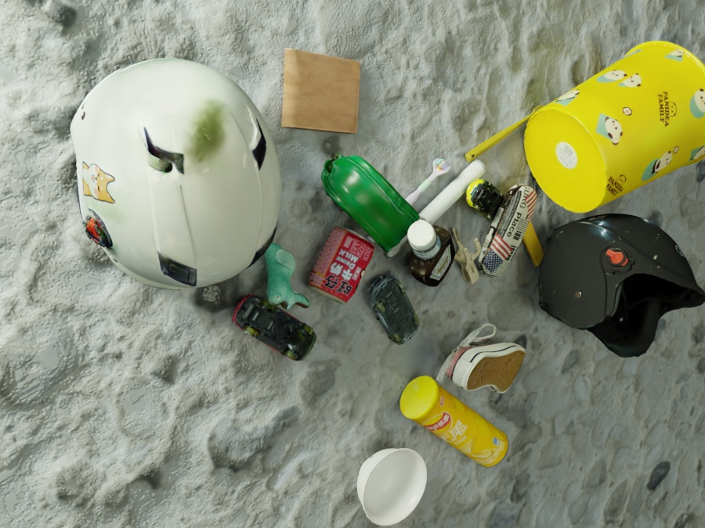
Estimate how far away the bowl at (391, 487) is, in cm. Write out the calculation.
Opposite edges: (391, 448), (391, 525)
Actual size parallel to the image plane ~ 11.7 cm
Size in pixels = 525 - 448 = 77 px
Focal length ~ 720 px
Depth = focal length * actual size / size in pixels = 720 * 11.7 / 77 = 109.4 cm
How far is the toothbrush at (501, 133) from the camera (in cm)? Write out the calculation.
Opposite edges: (465, 159), (541, 106)
Actual size parallel to the image plane ~ 15.1 cm
Size in pixels = sqrt((541 - 465)**2 + (159 - 106)**2) = 93 px
Depth = focal length * actual size / size in pixels = 720 * 15.1 / 93 = 116.9 cm
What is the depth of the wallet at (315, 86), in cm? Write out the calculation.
Opposite edges: (320, 54), (320, 130)
Actual size parallel to the image plane ~ 10.2 cm
Size in pixels = 130 - 54 = 76 px
Depth = focal length * actual size / size in pixels = 720 * 10.2 / 76 = 96.6 cm
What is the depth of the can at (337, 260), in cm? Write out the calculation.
Opposite edges: (355, 232), (326, 294)
Actual size parallel to the image plane ~ 9.4 cm
Size in pixels = sqrt((355 - 326)**2 + (294 - 232)**2) = 68 px
Depth = focal length * actual size / size in pixels = 720 * 9.4 / 68 = 99.5 cm
